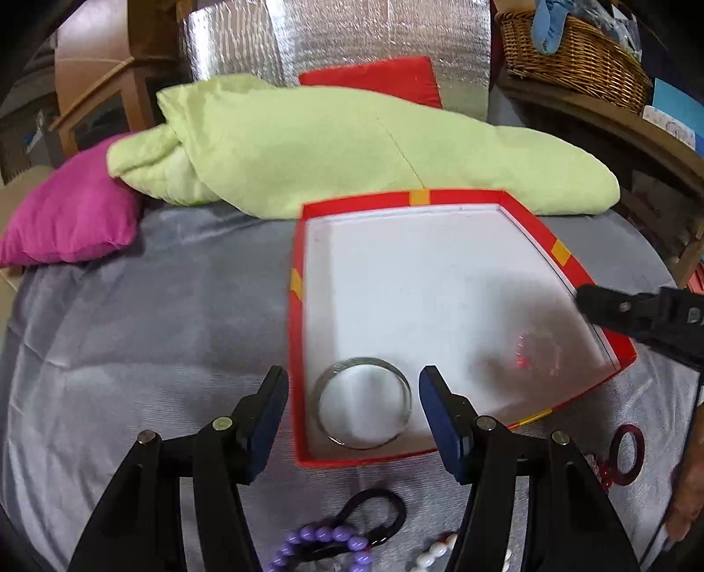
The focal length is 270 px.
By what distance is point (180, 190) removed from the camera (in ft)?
0.969

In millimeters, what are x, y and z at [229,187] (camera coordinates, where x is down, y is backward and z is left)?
(-138, -281, 148)

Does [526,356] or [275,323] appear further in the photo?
[275,323]

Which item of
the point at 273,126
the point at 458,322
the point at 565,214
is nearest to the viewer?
the point at 458,322

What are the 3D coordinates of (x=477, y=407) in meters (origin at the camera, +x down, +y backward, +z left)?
(0.069, -0.152, -0.082)

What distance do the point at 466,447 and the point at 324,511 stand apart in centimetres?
10.7

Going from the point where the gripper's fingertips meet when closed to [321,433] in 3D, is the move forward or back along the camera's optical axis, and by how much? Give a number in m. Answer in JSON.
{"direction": "forward", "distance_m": 0.023}

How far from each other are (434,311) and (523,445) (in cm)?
14.8

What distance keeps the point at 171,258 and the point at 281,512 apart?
349 millimetres

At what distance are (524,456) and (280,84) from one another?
971 mm

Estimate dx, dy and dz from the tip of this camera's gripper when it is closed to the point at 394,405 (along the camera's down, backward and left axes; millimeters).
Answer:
(31, -31, -28)

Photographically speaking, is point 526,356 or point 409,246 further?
point 409,246

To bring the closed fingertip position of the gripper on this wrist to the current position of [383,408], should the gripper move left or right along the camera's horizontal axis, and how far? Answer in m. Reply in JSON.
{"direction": "right", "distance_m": 0.020}

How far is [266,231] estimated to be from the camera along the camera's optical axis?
0.322 meters

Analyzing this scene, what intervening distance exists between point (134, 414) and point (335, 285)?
21.8 cm

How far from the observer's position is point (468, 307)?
0.206 meters

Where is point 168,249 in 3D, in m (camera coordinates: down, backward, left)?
(-0.081, -0.343, 0.283)

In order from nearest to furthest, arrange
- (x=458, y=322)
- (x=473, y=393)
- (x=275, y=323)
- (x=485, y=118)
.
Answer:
1. (x=473, y=393)
2. (x=458, y=322)
3. (x=275, y=323)
4. (x=485, y=118)

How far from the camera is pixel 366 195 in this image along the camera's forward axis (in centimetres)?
29.4

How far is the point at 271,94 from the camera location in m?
0.276

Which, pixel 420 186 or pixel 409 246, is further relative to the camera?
pixel 420 186

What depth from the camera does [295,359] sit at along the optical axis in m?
0.174

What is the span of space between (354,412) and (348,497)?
56mm

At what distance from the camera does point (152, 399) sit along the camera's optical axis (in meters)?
0.171

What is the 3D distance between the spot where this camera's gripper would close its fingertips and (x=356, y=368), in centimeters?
5.4

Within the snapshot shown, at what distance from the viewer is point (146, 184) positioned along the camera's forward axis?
284mm

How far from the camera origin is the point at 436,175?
0.987ft
